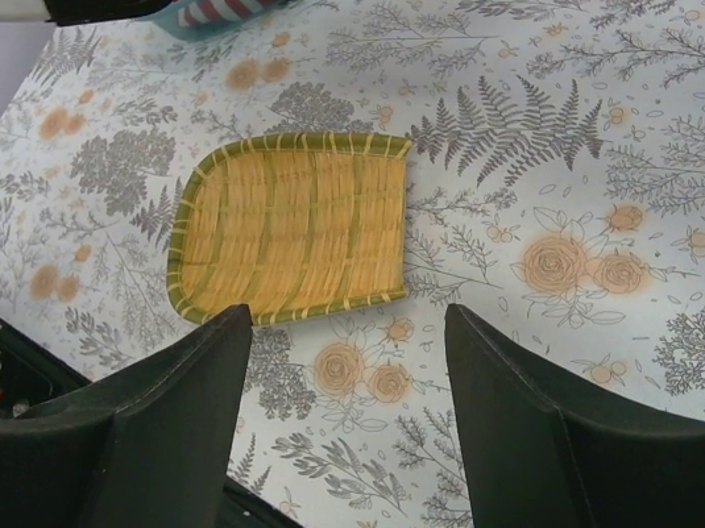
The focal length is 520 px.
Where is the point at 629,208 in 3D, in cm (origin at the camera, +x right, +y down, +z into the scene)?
(18.7, -3.7, 34.7)

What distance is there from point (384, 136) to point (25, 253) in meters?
0.43

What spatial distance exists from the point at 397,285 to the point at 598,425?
296mm

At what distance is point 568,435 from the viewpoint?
0.218ft

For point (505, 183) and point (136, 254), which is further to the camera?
point (136, 254)

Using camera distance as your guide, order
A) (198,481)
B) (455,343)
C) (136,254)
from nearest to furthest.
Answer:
(198,481)
(455,343)
(136,254)

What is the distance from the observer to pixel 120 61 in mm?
624

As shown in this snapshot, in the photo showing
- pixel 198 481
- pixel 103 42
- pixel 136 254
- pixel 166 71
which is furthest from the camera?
pixel 103 42

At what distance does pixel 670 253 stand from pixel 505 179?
12.0cm

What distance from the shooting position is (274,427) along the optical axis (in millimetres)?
393

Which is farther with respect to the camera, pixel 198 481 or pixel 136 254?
pixel 136 254

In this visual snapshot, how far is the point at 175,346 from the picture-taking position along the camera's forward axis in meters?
0.11

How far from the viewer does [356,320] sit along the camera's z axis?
1.299 feet

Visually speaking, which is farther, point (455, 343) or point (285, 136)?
point (285, 136)

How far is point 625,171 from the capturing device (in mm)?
356

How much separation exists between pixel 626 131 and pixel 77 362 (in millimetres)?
510

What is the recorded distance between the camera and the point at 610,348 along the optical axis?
12.79 inches

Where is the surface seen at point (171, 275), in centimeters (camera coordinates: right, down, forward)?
(-15.1, 1.0, 43.3)

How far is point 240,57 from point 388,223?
287 mm

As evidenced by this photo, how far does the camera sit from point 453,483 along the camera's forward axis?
1.095ft

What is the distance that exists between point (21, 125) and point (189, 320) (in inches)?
17.75

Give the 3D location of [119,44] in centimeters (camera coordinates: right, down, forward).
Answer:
(-29.3, -27.6, 63.7)

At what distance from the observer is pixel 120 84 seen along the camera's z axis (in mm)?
608
